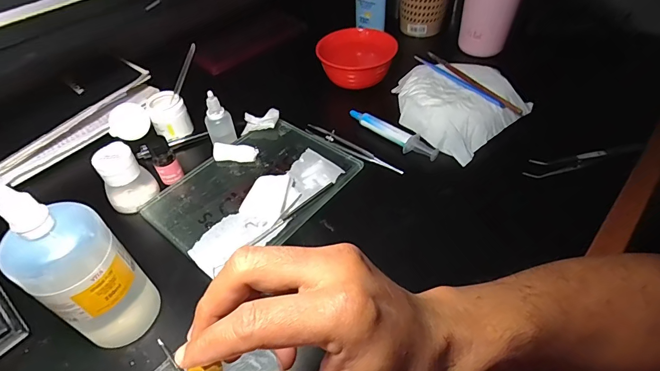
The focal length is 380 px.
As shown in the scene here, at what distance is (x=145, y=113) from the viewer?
458mm

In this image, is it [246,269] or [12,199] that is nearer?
[246,269]

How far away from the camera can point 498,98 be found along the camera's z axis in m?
0.44

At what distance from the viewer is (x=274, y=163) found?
0.44 metres

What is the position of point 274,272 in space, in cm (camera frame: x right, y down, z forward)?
(-2.6, 4.2, 18.0)

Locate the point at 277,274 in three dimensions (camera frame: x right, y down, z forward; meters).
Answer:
(-0.025, 0.043, 0.180)

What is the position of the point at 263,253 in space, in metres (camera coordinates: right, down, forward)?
(-0.032, 0.033, 0.183)

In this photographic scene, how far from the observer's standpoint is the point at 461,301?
22.6cm

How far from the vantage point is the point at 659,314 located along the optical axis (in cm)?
23.2

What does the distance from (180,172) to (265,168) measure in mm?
95

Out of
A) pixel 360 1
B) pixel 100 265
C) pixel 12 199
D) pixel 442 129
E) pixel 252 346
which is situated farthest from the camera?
pixel 360 1

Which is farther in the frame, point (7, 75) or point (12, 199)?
point (7, 75)

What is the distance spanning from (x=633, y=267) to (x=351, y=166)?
0.26 metres

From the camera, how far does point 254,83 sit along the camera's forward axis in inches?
22.91

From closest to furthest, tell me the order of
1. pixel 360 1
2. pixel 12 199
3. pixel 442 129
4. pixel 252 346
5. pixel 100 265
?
pixel 252 346
pixel 12 199
pixel 100 265
pixel 442 129
pixel 360 1

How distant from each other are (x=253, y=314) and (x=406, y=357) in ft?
0.24

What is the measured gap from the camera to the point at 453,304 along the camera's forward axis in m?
0.22

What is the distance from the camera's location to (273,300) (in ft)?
0.55

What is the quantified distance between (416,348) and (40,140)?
492mm

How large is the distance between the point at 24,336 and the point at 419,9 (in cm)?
64.1

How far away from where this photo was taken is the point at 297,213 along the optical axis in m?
0.38
